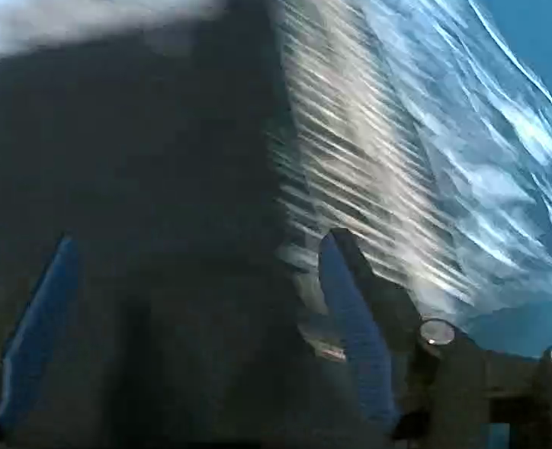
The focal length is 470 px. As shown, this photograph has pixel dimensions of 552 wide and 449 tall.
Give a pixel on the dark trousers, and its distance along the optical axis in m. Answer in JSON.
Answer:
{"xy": [48, 160], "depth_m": 0.184}

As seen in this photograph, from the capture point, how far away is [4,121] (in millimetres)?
196

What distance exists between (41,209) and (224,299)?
0.085 meters

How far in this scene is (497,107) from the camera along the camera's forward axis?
6.95 inches

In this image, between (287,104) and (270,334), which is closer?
(270,334)

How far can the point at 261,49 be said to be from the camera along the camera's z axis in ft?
0.674

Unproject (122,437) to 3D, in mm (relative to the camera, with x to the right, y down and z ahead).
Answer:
(-47, 74, 141)

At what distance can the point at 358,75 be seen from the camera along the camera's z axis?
197 millimetres

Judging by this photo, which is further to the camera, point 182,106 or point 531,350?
point 182,106

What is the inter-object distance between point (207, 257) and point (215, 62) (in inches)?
3.65

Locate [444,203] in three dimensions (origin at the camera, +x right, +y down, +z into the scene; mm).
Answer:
(63, -5, 167)

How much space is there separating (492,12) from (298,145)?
0.393 feet

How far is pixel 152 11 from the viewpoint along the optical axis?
8.70 inches

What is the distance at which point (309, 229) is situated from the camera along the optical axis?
169 millimetres

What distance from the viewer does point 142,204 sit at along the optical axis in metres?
0.172

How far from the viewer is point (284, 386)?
14.6cm

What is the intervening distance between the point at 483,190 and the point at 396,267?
4.5 centimetres

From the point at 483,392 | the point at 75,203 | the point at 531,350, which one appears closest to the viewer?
the point at 483,392

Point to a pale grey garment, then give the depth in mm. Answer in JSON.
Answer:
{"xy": [17, 15], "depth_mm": 214}
